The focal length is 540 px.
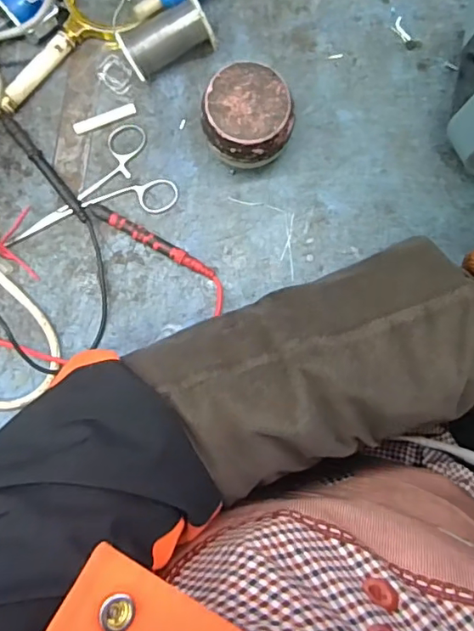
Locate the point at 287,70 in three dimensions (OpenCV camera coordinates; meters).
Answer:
(0.038, -0.186, 0.401)

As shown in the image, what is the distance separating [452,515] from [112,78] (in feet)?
1.312

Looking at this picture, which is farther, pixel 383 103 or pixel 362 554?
pixel 383 103

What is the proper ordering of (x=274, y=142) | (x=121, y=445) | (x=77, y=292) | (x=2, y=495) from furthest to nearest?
(x=77, y=292)
(x=274, y=142)
(x=121, y=445)
(x=2, y=495)

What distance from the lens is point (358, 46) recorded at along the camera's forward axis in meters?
0.401

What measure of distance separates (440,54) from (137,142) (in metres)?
0.242

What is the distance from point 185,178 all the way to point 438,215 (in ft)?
0.621

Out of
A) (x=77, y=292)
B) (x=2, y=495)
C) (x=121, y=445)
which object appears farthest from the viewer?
(x=77, y=292)

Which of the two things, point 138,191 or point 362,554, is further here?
point 138,191

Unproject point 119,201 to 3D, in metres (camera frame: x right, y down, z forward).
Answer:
(-0.086, -0.083, 0.396)

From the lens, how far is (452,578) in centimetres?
27.7

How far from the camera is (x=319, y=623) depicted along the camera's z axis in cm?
20.0

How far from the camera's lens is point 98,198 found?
39.6cm

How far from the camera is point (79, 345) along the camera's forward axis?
0.389m

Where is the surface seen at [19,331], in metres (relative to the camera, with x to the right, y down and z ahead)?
(-0.154, 0.011, 0.391)

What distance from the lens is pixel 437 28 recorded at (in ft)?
1.317

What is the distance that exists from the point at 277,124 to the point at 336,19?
0.129m

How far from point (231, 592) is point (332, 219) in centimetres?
26.1

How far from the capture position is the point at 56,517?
225mm

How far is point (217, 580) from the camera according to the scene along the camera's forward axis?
0.232m

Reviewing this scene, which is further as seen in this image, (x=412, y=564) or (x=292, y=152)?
(x=292, y=152)

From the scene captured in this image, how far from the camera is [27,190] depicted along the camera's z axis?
39.9cm

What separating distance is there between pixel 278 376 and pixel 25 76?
29.0cm
